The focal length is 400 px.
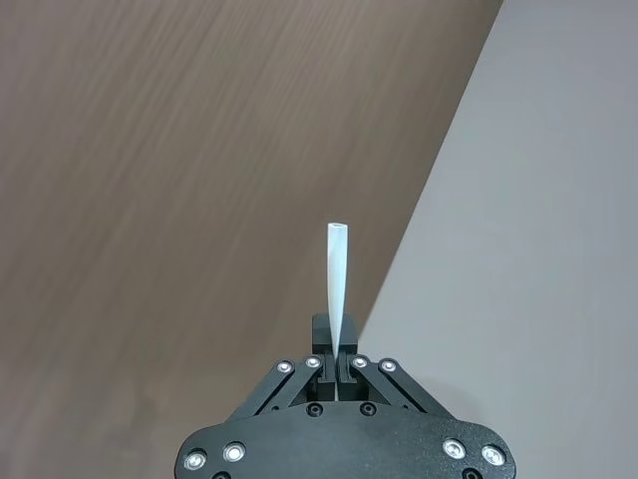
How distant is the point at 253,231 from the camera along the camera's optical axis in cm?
36.5

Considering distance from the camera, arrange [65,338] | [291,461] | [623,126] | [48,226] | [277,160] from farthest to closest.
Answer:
1. [623,126]
2. [277,160]
3. [65,338]
4. [48,226]
5. [291,461]

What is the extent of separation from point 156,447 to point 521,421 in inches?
20.14

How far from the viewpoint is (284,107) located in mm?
344

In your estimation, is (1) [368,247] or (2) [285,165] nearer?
(2) [285,165]

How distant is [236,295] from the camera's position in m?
0.375

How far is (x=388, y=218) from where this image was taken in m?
0.624

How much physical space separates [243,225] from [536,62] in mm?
621

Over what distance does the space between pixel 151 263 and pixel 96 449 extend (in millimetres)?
153

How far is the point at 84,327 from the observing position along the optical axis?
25.3 centimetres

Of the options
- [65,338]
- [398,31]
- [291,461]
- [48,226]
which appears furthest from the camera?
[398,31]

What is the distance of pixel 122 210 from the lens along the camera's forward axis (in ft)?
0.819

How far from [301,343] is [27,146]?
1.315 ft

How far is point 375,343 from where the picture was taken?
0.680 m

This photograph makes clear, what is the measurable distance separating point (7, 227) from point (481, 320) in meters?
0.615

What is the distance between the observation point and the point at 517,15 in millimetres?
699

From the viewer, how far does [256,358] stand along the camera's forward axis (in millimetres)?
447

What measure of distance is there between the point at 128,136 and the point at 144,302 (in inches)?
4.73

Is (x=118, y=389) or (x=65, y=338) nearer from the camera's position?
(x=65, y=338)

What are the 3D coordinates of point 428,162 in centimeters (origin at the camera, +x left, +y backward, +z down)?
(-18.9, -68.5, -14.3)

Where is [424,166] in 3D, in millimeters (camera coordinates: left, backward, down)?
(-180, -675, -134)

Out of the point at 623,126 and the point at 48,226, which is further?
the point at 623,126

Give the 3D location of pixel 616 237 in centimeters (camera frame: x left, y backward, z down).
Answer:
(-44.2, -57.8, -1.1)
